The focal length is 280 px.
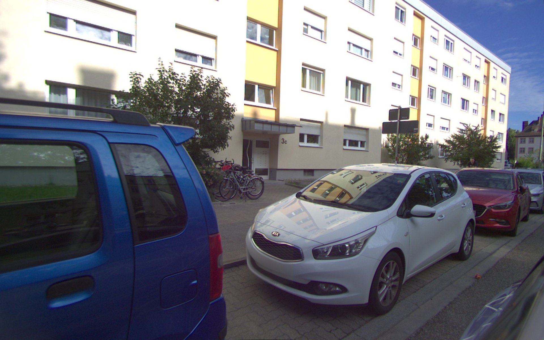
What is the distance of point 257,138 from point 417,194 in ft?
35.5

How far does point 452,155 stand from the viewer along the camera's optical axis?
83.8 feet

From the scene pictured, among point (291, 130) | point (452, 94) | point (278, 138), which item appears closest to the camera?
point (291, 130)

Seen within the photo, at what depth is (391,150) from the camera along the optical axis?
22304 millimetres

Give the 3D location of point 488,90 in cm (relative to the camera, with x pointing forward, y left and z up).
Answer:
(3757, -2934, 981)

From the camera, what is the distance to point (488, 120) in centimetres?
3769

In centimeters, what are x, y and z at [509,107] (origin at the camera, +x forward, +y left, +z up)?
(4212, -3613, 856)

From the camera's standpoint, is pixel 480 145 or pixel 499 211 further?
pixel 480 145

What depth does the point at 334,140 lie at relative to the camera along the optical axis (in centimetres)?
1600

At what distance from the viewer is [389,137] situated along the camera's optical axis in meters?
22.2

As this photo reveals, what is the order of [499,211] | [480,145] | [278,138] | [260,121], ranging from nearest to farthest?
[499,211], [260,121], [278,138], [480,145]

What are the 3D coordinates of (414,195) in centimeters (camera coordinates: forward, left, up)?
(332, -172, -32)

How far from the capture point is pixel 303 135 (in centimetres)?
1526

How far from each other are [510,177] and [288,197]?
24.1 ft

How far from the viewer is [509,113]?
42346 millimetres

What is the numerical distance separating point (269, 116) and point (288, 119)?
3.32ft

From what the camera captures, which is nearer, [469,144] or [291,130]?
[291,130]

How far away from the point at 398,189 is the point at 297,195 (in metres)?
1.30

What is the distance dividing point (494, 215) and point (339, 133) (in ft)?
34.7

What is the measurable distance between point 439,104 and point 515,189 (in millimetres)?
26066

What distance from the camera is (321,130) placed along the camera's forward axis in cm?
1557

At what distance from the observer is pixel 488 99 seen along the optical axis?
124ft

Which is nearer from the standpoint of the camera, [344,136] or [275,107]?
[275,107]
